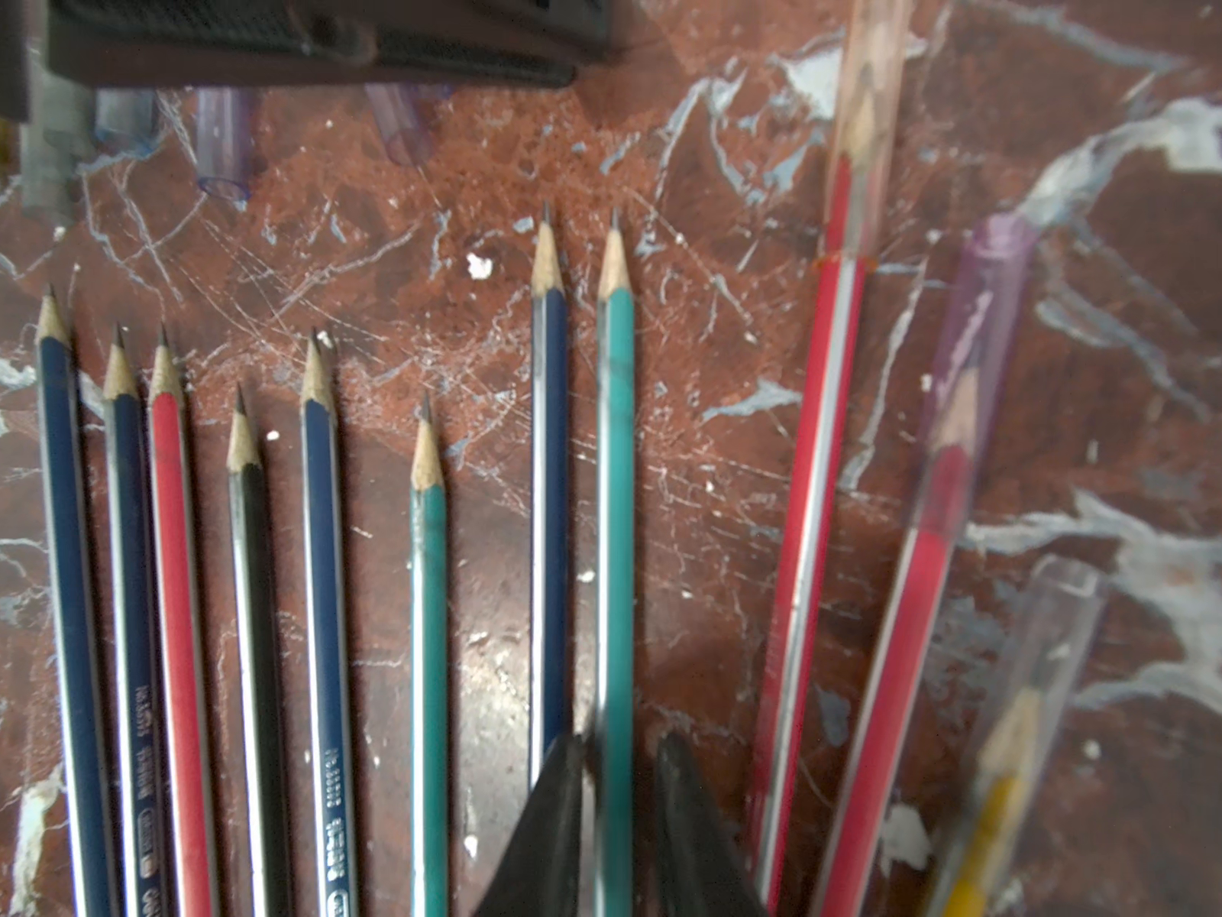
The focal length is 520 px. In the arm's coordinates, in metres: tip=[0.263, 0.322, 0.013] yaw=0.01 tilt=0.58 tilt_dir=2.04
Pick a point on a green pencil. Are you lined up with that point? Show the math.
Green pencil: at (617, 516)
Where the gripper would land: (619, 757)
Error right in the picture ≈ -0.001 m
Error up in the picture ≈ 0.041 m
Picture right, in the arm's axes = (cos(yaw), sin(yaw)) = (cos(0.01), sin(0.01)) = (1.000, 0.010)
Picture up, in the arm's axes = (-sin(yaw), cos(yaw)) = (-0.010, 1.000)
Move = error right · picture right + error up · picture up = -0.001 · (1.000, 0.010) + 0.041 · (-0.010, 1.000) = (-0.001, 0.041) m
New position = tip + move = (0.263, 0.322) + (-0.001, 0.041) = (0.262, 0.363) m
Length of the move = √((-0.001)² + 0.041²) = 0.041 m
Lined up (within 0.02 m)? 0.041 ≥ 0.02, so no
